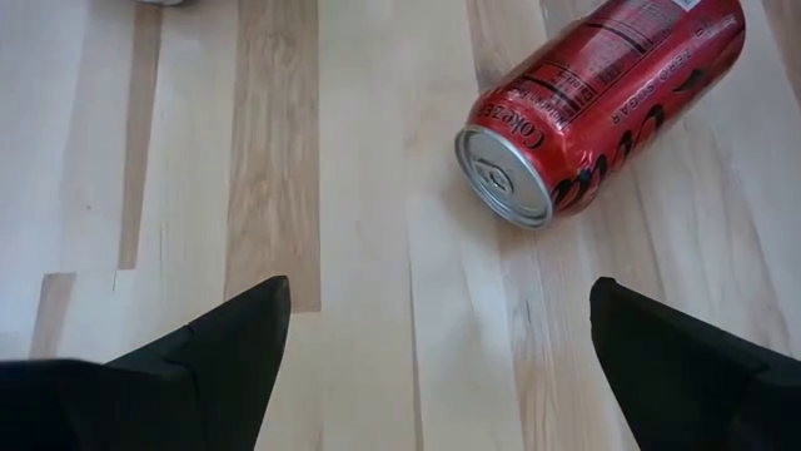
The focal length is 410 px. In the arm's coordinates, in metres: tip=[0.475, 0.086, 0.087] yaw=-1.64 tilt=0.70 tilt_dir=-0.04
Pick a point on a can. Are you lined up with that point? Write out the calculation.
Can: at (598, 92)
Going straight down, the gripper lands at: (432, 327)
Offset right in the image ~ 0.061 m
Offset up in the image ~ 0.078 m
Image right, in the arm's axes = (cos(yaw), sin(yaw)) = (cos(-1.64), sin(-1.64)) = (-0.069, -0.998)
Image up, in the arm's axes = (-sin(yaw), cos(yaw)) = (0.998, -0.069)
Move = offset right * image right + offset up * image up = 0.061 * (-0.069, -0.998) + 0.078 * (0.998, -0.069) = (0.074, -0.066) m
New position = tip + move = (0.475, 0.086) + (0.074, -0.066) = (0.549, 0.020) m
Distance to move = sqrt(0.074**2 + (-0.066)**2) = 0.099 m
Lined up (within 0.02 m)? 0.099 >= 0.02, so no
